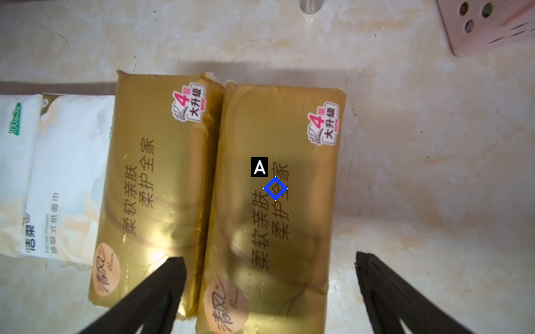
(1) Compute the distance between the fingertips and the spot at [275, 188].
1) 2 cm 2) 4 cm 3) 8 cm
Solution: 2
